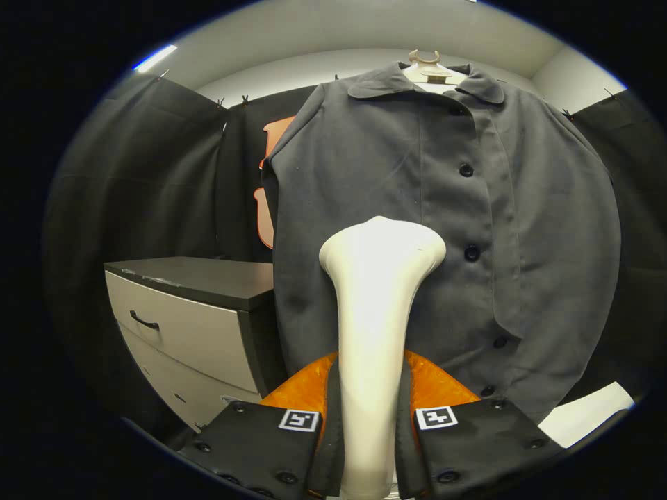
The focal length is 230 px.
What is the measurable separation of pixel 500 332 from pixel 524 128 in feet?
0.991

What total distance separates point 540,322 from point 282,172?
1.139 ft

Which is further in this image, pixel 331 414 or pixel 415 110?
pixel 415 110

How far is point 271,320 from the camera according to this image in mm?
280

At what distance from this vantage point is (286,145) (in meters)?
0.249

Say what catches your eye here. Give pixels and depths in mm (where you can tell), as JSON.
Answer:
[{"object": "hanger", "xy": [432, 69]}, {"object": "dark curved handle", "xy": [144, 319]}, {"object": "bright strip light", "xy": [154, 58]}, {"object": "low cabinet", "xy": [196, 326], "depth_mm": 268}, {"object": "grey coat", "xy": [510, 229], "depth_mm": 180}, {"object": "plain white wall", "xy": [308, 69]}]

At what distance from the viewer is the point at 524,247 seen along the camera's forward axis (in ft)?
0.570

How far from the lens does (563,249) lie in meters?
0.154

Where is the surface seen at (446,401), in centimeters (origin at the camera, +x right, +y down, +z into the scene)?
(4.3, 7.1, 6.4)

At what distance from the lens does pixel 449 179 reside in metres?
0.203

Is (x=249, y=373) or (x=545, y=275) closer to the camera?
(x=545, y=275)

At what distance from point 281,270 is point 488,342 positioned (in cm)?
22.6

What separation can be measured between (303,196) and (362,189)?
63 mm

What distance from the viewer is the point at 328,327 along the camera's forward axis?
22.0 centimetres

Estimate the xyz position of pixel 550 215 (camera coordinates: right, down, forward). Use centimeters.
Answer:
(23.5, -4.9, 16.2)

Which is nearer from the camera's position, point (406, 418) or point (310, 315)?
point (406, 418)

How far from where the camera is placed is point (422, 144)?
0.217 meters

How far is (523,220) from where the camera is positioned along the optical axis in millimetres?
175
